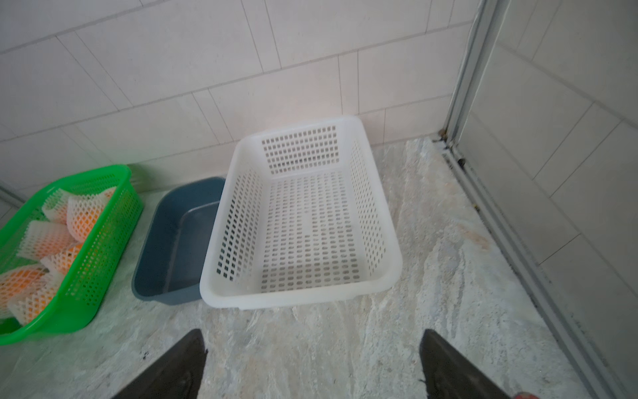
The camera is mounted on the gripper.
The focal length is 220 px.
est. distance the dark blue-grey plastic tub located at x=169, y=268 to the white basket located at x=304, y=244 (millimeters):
282
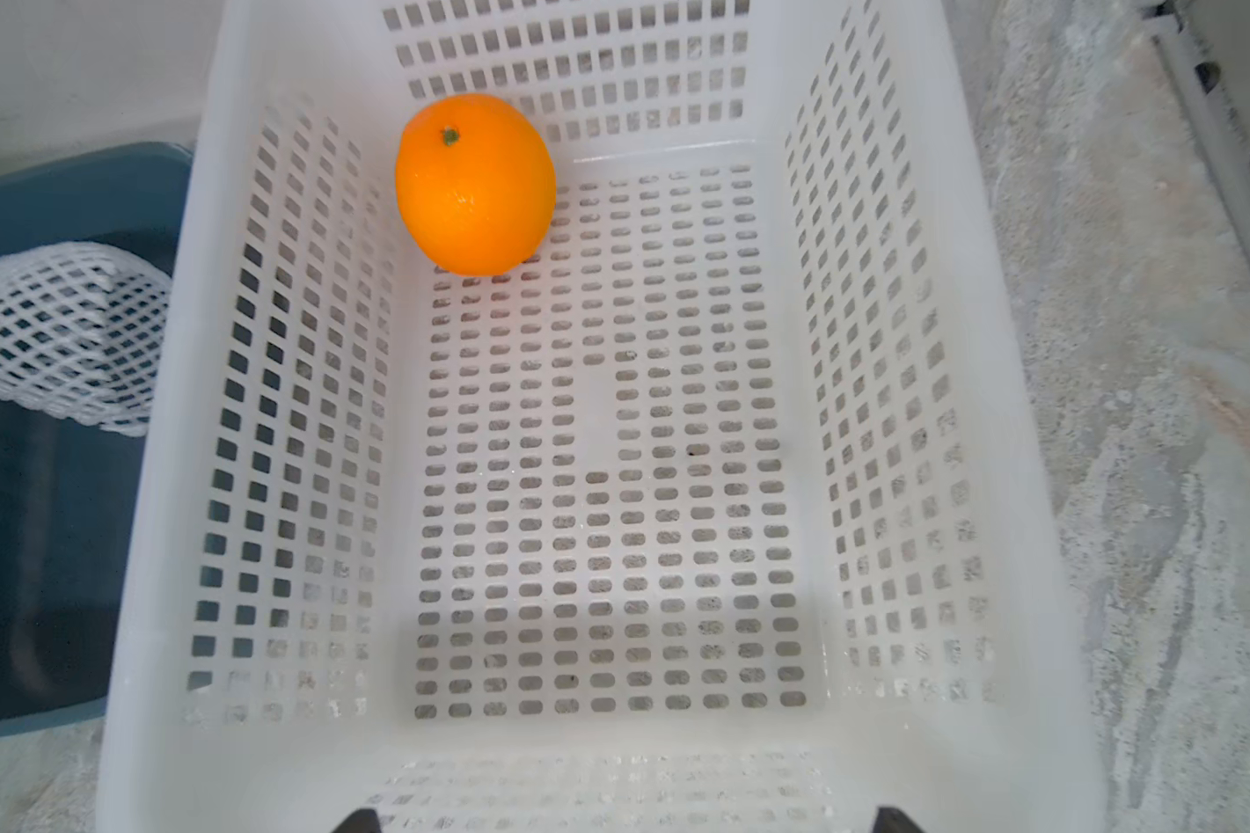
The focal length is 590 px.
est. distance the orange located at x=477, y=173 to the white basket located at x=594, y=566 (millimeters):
172
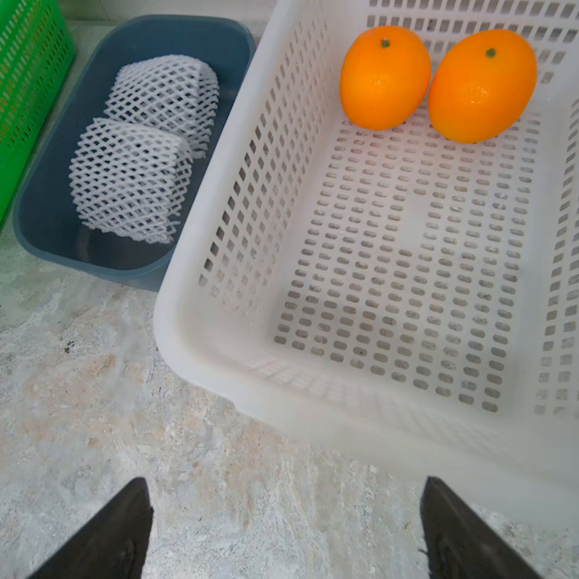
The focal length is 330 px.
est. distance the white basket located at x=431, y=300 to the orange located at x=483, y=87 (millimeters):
153
